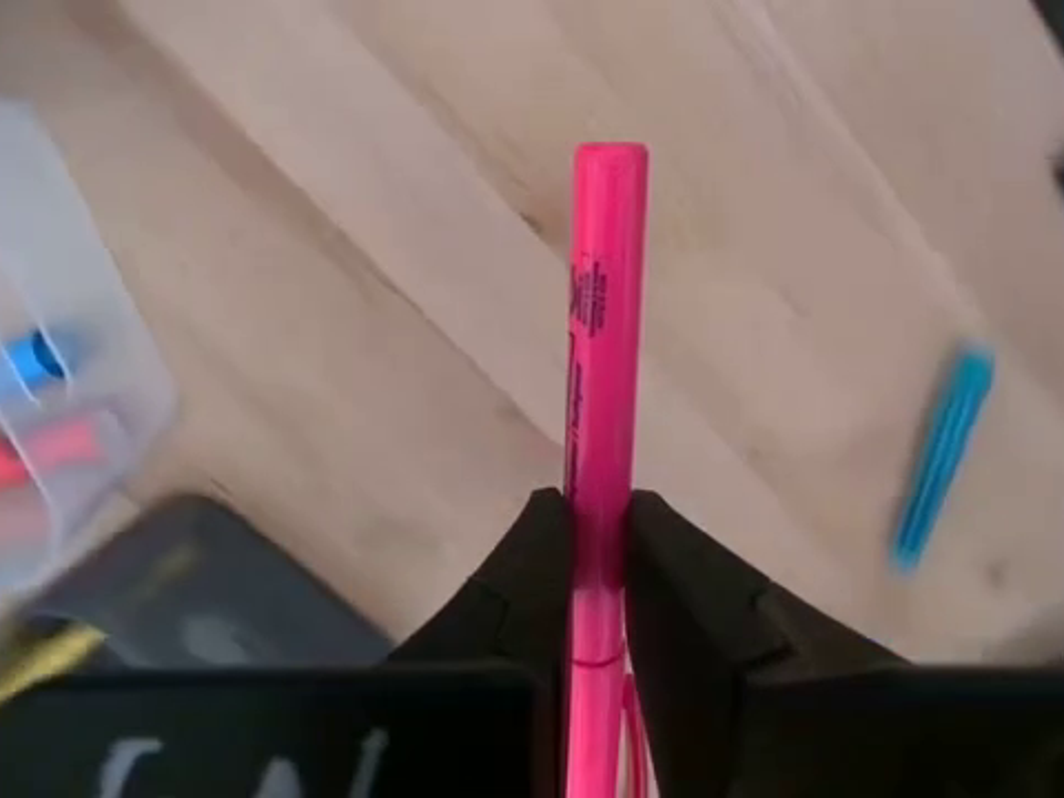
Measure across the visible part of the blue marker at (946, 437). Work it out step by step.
Actual span ~ 8.6 cm
Opposite edges: (895, 565), (982, 349)
Apparent span = sqrt((982 - 895)**2 + (565 - 349)**2) = 233 px
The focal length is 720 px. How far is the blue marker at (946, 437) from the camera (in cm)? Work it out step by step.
Depth = focal length * actual span / apparent span = 720 * 8.6 / 233 = 26.6 cm
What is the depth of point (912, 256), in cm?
23.5
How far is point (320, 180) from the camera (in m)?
0.229
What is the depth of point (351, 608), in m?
0.291
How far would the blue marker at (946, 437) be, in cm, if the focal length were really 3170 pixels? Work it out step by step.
Depth = focal length * actual span / apparent span = 3170 * 8.6 / 233 = 117.0 cm
